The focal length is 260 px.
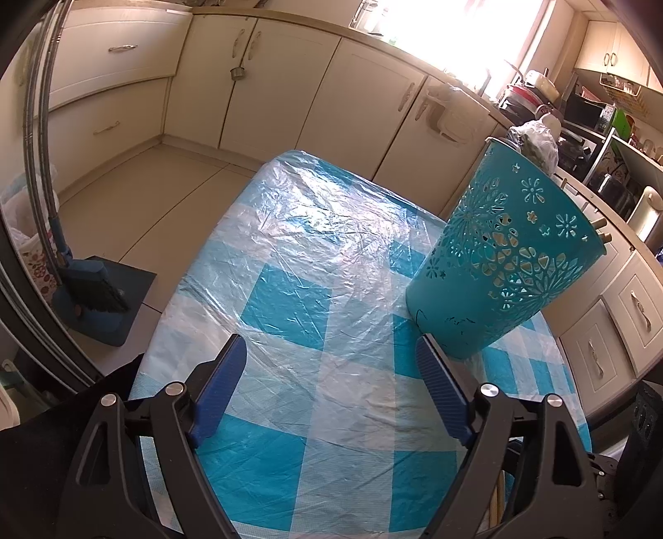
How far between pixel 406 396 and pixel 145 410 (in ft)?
0.51

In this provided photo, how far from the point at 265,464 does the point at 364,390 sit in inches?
3.04

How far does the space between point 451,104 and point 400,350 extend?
91.6cm

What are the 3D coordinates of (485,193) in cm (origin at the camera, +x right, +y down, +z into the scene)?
(10.6, -5.2, 14.4)

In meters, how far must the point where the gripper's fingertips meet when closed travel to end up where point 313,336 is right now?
0.03

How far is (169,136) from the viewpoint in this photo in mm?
999

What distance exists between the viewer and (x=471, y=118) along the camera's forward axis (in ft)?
2.33

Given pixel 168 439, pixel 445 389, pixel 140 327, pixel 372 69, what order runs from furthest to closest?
1. pixel 372 69
2. pixel 140 327
3. pixel 445 389
4. pixel 168 439

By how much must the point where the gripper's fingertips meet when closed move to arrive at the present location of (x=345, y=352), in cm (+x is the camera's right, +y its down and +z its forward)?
(1.1, 2.0, 3.3)

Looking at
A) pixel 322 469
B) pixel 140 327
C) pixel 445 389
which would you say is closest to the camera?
pixel 445 389

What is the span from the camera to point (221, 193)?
37.09 inches

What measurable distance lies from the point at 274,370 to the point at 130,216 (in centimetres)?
88.6

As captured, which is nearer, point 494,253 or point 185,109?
point 494,253

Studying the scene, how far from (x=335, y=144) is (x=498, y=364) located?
3.334 feet

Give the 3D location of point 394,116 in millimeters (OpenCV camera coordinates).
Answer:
(262, -617, 875)

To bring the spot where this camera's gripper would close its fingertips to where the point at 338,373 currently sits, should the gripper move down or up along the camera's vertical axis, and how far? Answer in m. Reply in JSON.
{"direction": "down", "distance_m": 0.030}

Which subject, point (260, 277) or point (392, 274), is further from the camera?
point (392, 274)

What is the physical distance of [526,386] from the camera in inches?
8.01

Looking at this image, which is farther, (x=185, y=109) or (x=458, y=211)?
(x=185, y=109)

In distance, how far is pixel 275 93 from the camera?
86.3 centimetres

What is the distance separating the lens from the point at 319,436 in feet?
0.38

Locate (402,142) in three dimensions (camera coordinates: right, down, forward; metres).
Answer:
(0.306, -0.531, 0.939)

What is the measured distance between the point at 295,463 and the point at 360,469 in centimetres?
3.7

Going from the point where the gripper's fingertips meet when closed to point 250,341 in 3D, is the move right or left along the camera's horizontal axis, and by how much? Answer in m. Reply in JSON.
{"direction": "left", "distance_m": 0.046}

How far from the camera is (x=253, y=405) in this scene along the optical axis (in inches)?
4.56

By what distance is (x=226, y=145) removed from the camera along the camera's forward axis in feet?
3.41

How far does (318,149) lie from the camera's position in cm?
101.9
